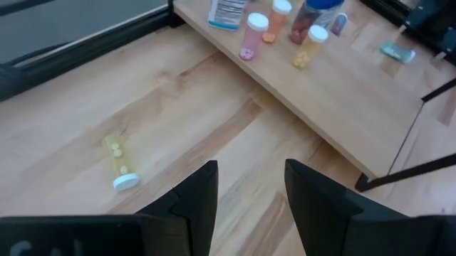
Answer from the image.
[request] Can the hand, opened 10 mm, get around the yellow vial at (317, 35)? Yes or no?
[reply] no
[request] How far does the yellow vial at (317, 35) extend at its longest?
[reply] about 64 mm
